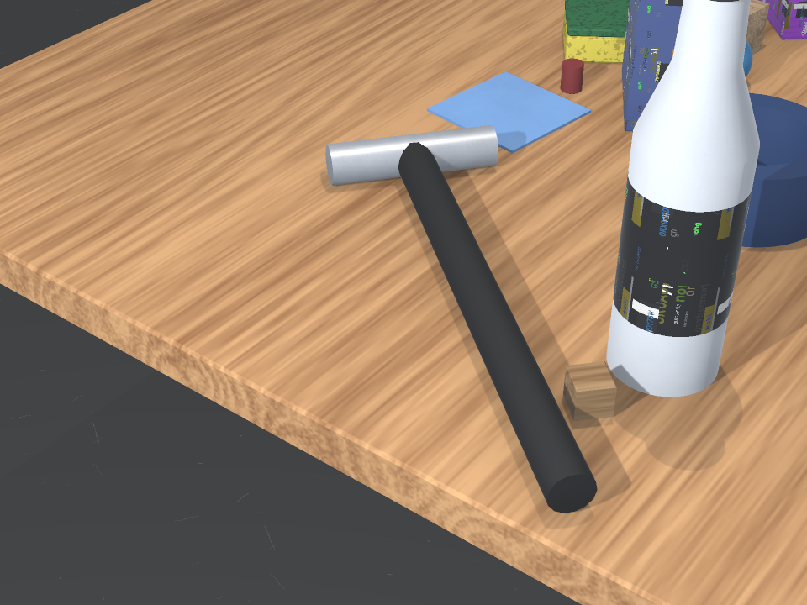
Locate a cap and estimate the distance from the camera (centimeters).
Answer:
[572,76], 95.1 centimeters

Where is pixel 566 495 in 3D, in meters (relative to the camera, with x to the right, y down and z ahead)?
(0.076, 0.090, 0.615)

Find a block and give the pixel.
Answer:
[589,391]

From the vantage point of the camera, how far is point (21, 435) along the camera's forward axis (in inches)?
68.26

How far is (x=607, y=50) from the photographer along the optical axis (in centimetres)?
99.1

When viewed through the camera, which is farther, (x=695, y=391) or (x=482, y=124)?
(x=482, y=124)

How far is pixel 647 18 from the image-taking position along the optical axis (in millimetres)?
865

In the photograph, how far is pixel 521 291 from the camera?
2.513 feet

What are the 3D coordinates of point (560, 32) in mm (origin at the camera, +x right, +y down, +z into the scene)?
(124, -213, 1042)

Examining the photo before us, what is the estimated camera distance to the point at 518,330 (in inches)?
27.55

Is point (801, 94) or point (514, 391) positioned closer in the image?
point (514, 391)

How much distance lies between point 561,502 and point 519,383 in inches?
2.79

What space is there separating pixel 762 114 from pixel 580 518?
34.9 cm

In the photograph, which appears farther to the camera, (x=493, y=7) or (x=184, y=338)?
(x=493, y=7)

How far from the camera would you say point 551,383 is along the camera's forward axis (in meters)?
0.700

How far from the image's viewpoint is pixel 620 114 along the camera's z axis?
0.935 metres

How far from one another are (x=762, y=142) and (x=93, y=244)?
0.431 meters

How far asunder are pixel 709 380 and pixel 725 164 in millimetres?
136

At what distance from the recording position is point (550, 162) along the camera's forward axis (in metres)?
0.882
